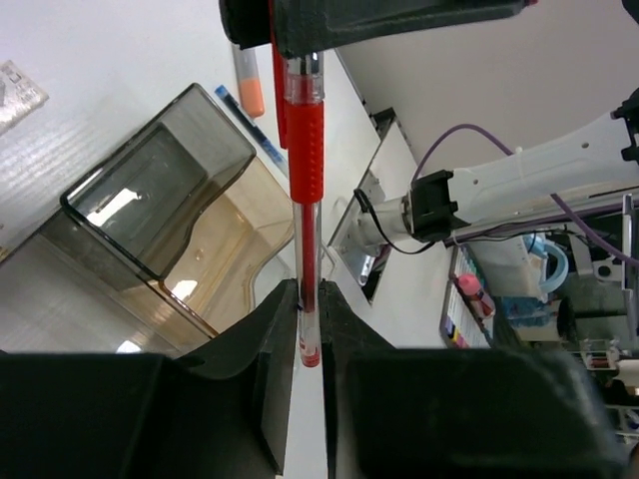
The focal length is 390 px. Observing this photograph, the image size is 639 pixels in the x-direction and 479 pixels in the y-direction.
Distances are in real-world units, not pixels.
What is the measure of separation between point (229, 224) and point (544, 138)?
0.66 m

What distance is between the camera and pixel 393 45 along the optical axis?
2.432 feet

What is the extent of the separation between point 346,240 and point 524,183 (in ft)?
0.81

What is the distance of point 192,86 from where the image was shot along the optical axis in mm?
327

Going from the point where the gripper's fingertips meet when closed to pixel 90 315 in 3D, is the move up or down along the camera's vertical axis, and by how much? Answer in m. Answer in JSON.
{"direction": "down", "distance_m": 0.038}

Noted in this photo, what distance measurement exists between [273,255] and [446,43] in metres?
0.56

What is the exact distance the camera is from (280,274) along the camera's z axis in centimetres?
46.1

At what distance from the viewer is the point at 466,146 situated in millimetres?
824

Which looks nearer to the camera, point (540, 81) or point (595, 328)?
point (540, 81)

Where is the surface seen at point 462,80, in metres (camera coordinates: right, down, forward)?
(0.266, -0.304, 0.741)

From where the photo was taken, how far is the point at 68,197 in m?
0.23

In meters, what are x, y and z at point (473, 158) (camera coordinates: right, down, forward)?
(0.322, -0.175, 0.835)

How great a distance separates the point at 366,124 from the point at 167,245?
0.50 meters

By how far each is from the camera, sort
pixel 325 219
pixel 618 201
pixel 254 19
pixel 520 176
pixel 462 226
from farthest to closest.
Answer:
pixel 618 201
pixel 325 219
pixel 462 226
pixel 520 176
pixel 254 19

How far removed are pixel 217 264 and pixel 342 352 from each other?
330 mm

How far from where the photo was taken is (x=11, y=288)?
0.827ft

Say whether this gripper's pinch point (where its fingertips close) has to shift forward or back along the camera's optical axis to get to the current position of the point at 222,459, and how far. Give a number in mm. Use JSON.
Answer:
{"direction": "back", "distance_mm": 89}

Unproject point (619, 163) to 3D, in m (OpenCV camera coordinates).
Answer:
(0.294, -0.076, 0.384)

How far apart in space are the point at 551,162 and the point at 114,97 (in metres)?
0.45

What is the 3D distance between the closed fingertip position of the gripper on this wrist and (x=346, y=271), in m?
0.42

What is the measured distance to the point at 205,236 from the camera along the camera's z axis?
38.5 cm

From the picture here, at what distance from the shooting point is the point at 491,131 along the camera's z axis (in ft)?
2.57

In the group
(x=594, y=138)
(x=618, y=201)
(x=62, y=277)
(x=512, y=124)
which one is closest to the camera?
(x=62, y=277)

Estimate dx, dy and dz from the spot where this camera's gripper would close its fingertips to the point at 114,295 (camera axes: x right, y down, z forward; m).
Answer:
(-0.155, 0.025, 0.152)

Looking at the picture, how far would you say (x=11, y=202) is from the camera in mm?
261

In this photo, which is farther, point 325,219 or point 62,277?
point 325,219

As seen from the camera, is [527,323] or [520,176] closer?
[520,176]
